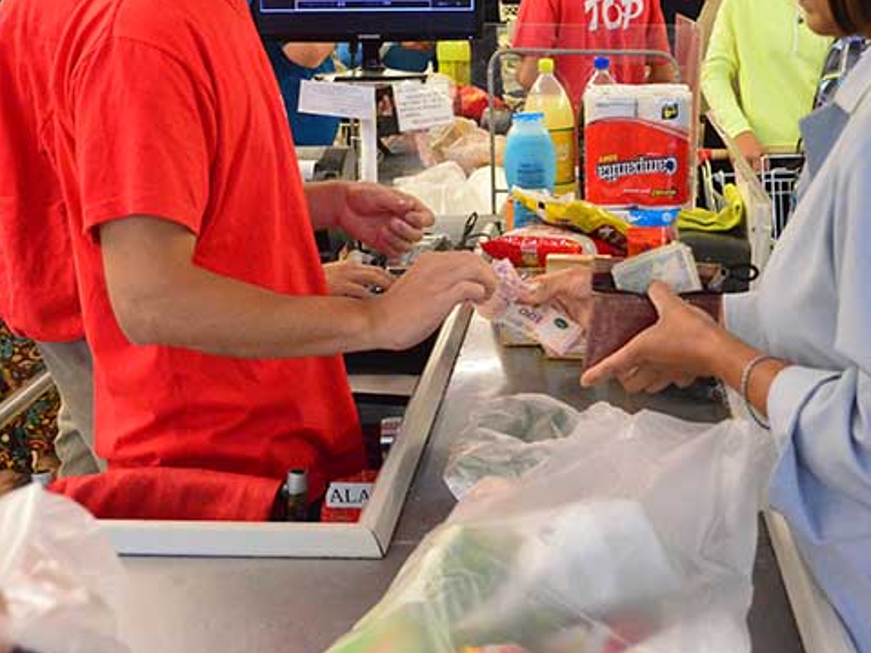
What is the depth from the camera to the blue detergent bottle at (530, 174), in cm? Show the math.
Edge pixels: (529, 111), (529, 223)
Real size across the line of sight ≈ 25.1 cm
Size in the image = 223 − 111 = 112 px
Focal length ≈ 1130 px
Distance from the camera = focal length × real size / size in the image = 1130 × 25.1 / 112 = 253.2 cm
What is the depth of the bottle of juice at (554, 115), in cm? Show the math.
Edge pixels: (534, 79), (576, 189)
Real size across the line of sight ≈ 28.1 cm
Size in the image = √((576 − 534)² + (189 − 79)²) = 118 px
Distance from the camera = focal length × real size / size in the image = 1130 × 28.1 / 118 = 269.1 cm
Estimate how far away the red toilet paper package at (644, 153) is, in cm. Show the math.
Edge pixels: (639, 84), (639, 207)
Real size across the line of sight ≈ 24.9 cm
Size in the image = 207 − 84 = 123 px
Distance from the camera = focal length × real size / size in the image = 1130 × 24.9 / 123 = 228.8 cm
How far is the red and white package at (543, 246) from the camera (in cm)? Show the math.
Edge pixels: (488, 256), (589, 239)
Real size across the line of sight ≈ 17.1 cm
Size in the image = √((589 − 488)² + (256 − 239)²) = 102 px
Distance from the camera = focal length × real size / size in the image = 1130 × 17.1 / 102 = 189.4 cm
